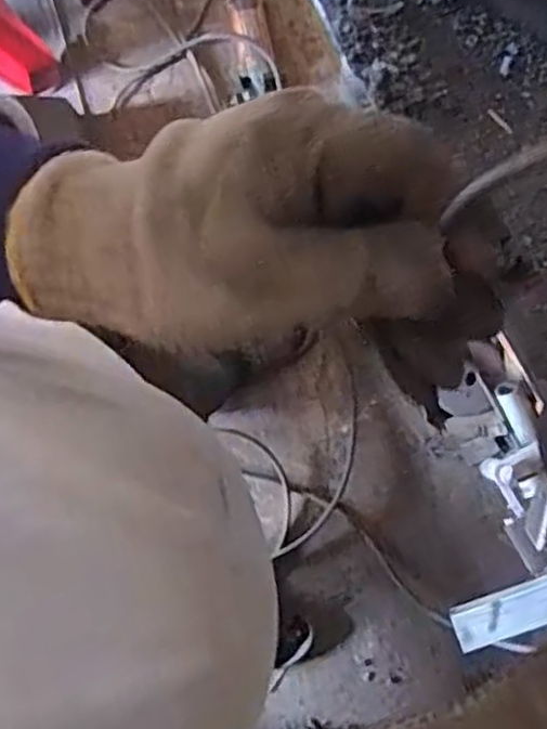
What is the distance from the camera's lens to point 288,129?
0.21 metres

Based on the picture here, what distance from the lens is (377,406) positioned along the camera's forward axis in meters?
1.25

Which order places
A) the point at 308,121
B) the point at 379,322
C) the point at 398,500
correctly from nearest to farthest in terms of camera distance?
the point at 308,121, the point at 379,322, the point at 398,500

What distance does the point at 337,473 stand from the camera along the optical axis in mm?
1239

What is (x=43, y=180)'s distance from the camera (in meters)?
0.24

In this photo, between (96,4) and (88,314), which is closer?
(88,314)

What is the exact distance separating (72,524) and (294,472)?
1011 mm

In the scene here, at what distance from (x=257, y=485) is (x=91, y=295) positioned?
1.03 metres

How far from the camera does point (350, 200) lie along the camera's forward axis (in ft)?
0.71

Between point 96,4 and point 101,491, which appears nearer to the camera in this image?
point 101,491

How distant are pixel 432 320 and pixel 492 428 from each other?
1.00 m

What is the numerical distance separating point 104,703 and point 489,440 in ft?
3.34

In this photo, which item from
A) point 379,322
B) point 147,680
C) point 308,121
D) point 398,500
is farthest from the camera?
point 398,500

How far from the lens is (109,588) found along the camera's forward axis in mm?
258

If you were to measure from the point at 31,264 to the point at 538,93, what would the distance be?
0.920 feet

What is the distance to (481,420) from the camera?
118.2 cm

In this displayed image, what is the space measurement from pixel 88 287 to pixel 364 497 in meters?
1.07

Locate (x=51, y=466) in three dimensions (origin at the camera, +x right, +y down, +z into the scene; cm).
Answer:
(-6.9, 3.1, 25.3)

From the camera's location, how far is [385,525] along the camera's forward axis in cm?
125.1

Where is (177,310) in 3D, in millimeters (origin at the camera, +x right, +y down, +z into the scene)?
(-28, -16, 226)

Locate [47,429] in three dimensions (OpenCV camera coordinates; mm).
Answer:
(-72, 20, 259)

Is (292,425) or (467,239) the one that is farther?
(292,425)

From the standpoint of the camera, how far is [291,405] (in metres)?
1.26
